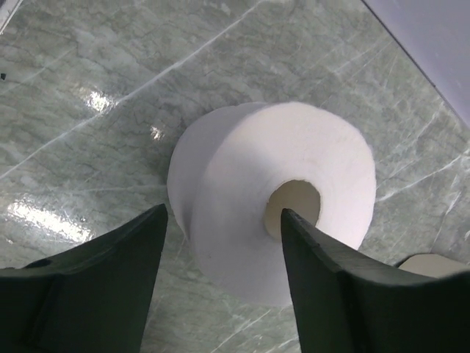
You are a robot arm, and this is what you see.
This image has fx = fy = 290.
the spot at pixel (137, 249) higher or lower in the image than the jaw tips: lower
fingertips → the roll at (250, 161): 32 mm
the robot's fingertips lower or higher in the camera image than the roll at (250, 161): lower
